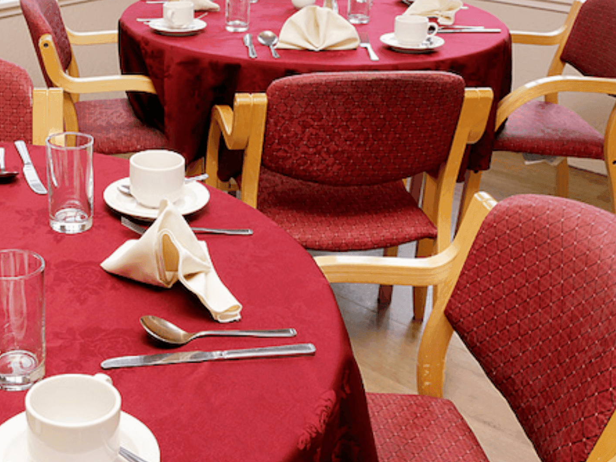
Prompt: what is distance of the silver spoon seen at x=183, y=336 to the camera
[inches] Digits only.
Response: 57.8

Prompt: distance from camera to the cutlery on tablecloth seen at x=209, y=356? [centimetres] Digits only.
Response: 144.1

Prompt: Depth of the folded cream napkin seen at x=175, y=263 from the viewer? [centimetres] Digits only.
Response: 155.8

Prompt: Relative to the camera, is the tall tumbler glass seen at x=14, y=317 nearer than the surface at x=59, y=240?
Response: yes

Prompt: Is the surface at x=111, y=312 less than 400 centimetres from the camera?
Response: yes

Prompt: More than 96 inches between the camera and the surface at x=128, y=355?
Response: no

